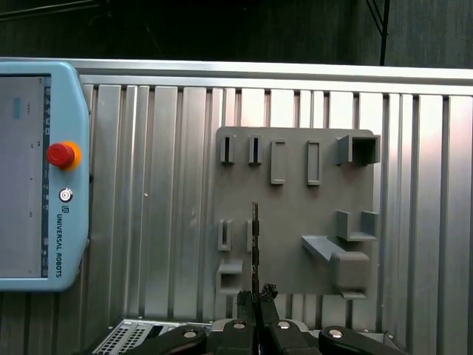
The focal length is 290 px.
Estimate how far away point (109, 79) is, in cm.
40.0
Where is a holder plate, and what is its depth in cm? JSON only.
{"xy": [295, 222], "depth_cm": 38.3}
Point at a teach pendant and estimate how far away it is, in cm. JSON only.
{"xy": [33, 170], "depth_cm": 37.1}
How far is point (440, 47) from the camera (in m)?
1.208
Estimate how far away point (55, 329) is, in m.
0.396
